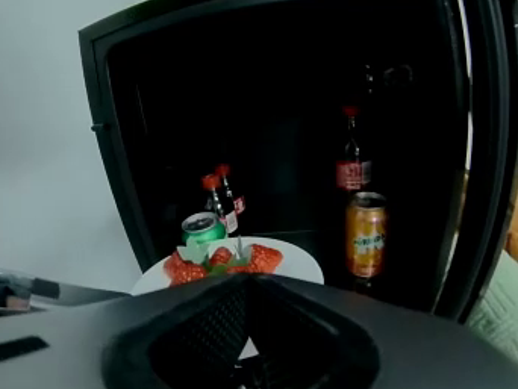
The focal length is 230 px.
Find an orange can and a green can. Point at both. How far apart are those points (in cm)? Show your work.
Orange can: pixel (367, 208), depth ≈ 27.3 cm
Green can: pixel (202, 227), depth ≈ 28.9 cm
Offset in the image plane ≈ 21.4 cm
Depth offset = 28.9 - 27.3 = 1.6 cm
Distance = sqrt(offset in the image plane^2 + depth offset^2) = sqrt(21.4^2 + 1.6^2) = 21.5 cm
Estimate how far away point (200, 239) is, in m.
0.28
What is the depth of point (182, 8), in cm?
16.9
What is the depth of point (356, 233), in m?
0.28
